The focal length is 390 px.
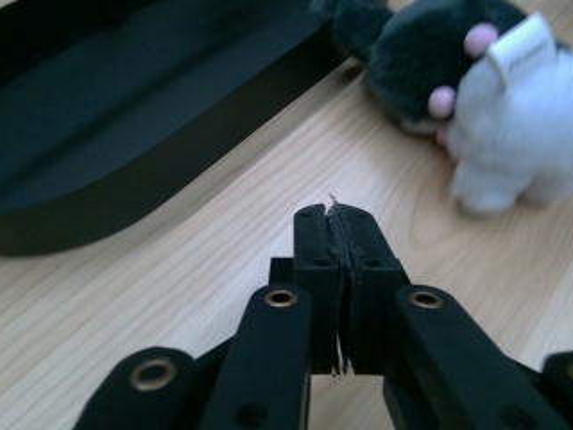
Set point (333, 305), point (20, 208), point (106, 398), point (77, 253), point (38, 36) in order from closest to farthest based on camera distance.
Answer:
point (106, 398) < point (333, 305) < point (20, 208) < point (77, 253) < point (38, 36)

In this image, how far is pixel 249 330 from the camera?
64 millimetres

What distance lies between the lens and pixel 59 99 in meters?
0.211

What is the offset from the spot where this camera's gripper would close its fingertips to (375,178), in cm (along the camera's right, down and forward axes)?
(2.7, -2.3, 5.4)

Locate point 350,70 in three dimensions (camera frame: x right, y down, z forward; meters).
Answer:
(0.035, -0.078, 0.210)

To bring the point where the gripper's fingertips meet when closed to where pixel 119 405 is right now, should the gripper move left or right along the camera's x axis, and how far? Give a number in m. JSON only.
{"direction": "left", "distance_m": 0.033}

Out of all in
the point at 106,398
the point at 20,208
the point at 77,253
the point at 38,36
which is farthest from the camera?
the point at 38,36

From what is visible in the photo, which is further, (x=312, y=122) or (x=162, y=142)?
(x=312, y=122)

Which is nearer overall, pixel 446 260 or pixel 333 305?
pixel 333 305

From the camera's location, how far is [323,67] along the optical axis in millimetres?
201

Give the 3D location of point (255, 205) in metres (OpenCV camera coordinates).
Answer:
(-0.013, -0.004, 0.164)

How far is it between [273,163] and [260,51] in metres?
0.086

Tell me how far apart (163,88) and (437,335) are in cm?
19.5

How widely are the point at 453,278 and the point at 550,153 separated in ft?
0.172

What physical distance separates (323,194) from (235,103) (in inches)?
2.15

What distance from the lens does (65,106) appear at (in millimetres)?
208

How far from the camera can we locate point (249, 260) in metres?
0.149

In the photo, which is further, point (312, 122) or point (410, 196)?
point (312, 122)

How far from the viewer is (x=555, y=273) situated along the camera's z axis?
13.6 centimetres

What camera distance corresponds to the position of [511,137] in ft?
0.413

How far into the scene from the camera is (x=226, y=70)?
215 millimetres

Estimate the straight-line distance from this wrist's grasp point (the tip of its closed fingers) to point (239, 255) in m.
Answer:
0.049

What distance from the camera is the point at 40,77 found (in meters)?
0.224

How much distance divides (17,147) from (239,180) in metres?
0.115

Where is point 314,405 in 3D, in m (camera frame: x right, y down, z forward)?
(0.009, 0.059, 0.119)

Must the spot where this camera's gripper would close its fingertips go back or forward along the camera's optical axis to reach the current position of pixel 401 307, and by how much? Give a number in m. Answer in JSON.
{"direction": "back", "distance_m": 0.044}

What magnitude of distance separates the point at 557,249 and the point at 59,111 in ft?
0.782
